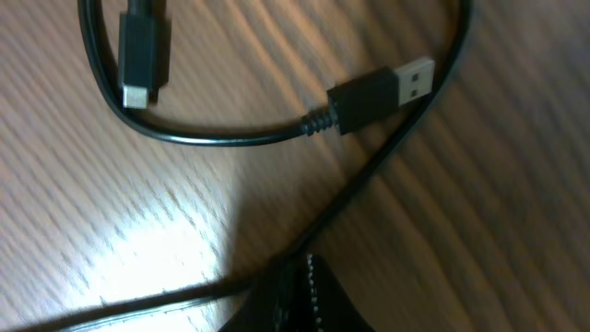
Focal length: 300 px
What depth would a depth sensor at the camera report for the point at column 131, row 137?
0.098 meters
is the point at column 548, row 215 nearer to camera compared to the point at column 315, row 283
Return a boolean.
false
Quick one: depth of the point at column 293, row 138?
0.101 meters
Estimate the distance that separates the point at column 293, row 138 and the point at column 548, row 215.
0.098 meters
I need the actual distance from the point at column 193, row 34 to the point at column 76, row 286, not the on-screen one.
0.092 meters
